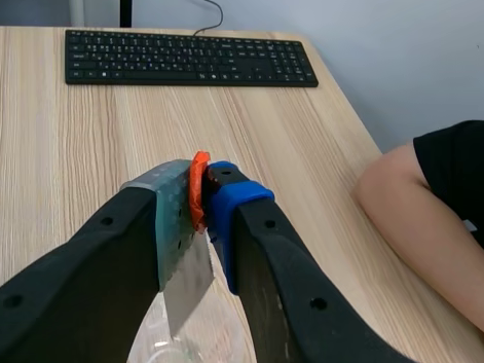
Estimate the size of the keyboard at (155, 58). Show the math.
Real span: about 40.3 cm
Edges: (64, 56), (308, 62)
Span in the image = sqrt((308 - 64)^2 + (62 - 56)^2) = 244 px
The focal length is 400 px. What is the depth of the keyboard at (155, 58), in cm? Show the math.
Distance from the camera = focal length * real span / span in the image = 400 * 40.3 / 244 = 66.1 cm
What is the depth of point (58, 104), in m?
0.553
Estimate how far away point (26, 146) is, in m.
0.499
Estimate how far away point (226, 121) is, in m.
0.603
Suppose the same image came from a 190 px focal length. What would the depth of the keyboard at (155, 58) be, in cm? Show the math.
Distance from the camera = focal length * real span / span in the image = 190 * 40.3 / 244 = 31.4 cm
